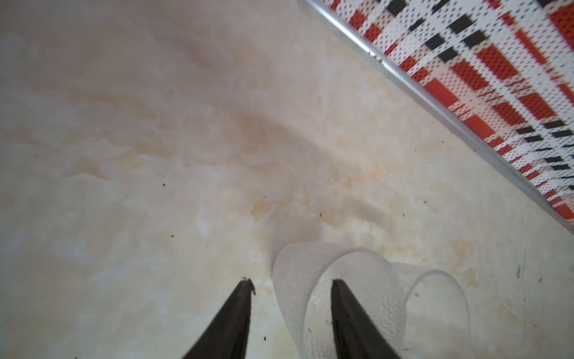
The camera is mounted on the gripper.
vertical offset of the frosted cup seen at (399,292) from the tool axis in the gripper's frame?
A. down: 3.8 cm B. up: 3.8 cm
A
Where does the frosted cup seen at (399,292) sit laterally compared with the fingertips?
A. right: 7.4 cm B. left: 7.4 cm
A
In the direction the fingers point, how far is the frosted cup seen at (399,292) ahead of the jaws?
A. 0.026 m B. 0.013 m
A
